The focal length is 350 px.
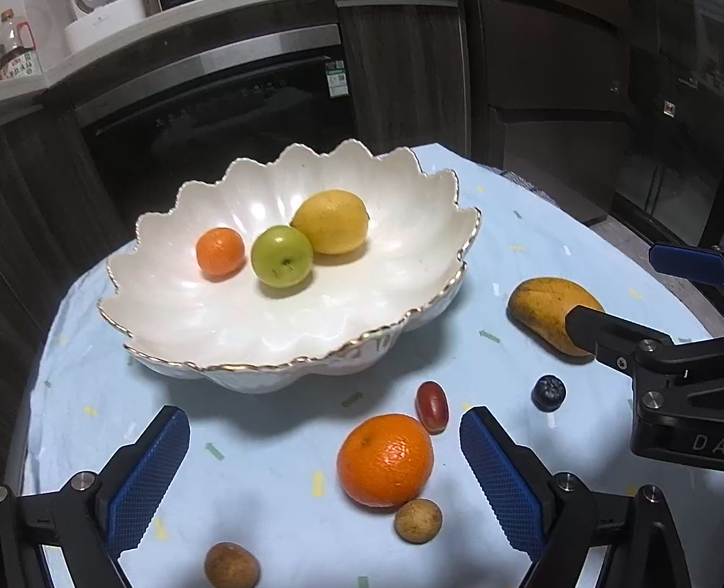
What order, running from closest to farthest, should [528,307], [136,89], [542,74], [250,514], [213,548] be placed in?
[213,548] → [250,514] → [528,307] → [136,89] → [542,74]

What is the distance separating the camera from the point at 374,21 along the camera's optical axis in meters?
0.599

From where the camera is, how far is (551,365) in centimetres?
20.2

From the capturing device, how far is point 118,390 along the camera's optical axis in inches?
8.30

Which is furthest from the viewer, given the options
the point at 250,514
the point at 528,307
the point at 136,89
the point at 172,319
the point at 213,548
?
the point at 136,89

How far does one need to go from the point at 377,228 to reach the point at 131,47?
63.4 centimetres

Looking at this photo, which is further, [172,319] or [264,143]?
[264,143]

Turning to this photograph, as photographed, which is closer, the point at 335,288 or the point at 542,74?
the point at 335,288

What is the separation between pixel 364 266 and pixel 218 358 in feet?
0.451

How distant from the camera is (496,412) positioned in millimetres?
185

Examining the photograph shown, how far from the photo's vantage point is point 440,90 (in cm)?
76.2

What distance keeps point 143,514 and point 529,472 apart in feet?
0.328

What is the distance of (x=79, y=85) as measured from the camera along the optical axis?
43.0cm

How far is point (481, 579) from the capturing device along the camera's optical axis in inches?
4.54

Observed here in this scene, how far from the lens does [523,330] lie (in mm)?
226

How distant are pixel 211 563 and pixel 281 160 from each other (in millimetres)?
360

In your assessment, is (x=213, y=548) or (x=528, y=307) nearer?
(x=213, y=548)

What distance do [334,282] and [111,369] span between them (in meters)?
0.199

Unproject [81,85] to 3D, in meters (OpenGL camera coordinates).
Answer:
(-0.543, 0.438, -0.433)

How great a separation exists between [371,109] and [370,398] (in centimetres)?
73.0

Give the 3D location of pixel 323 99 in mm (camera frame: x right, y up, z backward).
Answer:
(-74, 432, -683)

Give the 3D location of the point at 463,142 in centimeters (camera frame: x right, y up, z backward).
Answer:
(29.1, 42.1, -88.3)

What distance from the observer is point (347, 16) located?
57.3 cm
